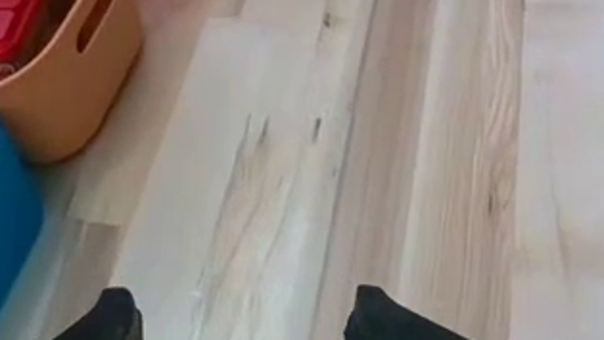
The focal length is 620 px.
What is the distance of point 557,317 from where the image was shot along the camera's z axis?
266 millimetres

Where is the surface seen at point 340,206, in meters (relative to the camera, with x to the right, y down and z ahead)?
(0.017, 0.018, 0.303)

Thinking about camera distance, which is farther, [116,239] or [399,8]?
[399,8]

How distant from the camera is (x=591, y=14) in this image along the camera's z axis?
14.11 inches

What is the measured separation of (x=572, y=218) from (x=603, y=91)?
7.4 centimetres

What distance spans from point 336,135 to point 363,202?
1.68 inches

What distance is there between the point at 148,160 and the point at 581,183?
0.675 feet

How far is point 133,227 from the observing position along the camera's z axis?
1.000 feet

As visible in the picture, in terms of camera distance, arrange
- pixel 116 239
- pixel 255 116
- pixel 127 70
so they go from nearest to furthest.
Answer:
pixel 116 239 → pixel 255 116 → pixel 127 70

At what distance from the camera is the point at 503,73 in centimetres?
34.0

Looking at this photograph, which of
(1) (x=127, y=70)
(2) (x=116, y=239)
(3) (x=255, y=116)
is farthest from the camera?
(1) (x=127, y=70)

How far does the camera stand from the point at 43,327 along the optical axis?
277 millimetres

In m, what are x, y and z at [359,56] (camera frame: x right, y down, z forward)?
(0.029, -0.061, 0.357)

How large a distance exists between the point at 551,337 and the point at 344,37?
19.0 centimetres

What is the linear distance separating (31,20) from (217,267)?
0.487ft

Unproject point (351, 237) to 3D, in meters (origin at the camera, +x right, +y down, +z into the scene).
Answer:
(0.021, 0.031, 0.293)

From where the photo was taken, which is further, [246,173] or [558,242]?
[246,173]

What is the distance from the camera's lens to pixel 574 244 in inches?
11.15

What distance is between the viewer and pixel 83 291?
286 millimetres

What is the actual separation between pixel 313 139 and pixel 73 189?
0.427 ft

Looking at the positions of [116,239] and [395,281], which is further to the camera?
[116,239]

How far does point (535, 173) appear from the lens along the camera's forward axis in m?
0.305

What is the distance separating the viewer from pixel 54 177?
32.8 centimetres
